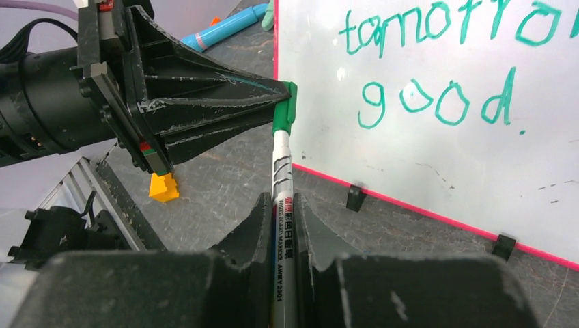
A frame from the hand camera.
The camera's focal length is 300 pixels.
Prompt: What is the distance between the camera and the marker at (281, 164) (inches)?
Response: It's about 5.8 inches away.

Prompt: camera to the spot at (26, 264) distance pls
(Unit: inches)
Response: Around 15.5 inches.

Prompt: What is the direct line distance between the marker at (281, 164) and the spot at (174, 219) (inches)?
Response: It's about 15.9 inches.

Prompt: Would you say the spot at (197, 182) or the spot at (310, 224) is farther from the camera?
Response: I think the spot at (197, 182).

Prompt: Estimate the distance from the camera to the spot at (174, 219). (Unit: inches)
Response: It's roughly 19.5 inches from the lens.

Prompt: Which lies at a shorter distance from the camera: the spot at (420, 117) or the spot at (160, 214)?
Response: That's the spot at (420, 117).

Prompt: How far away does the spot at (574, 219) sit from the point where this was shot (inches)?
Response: Maybe 9.2 inches.

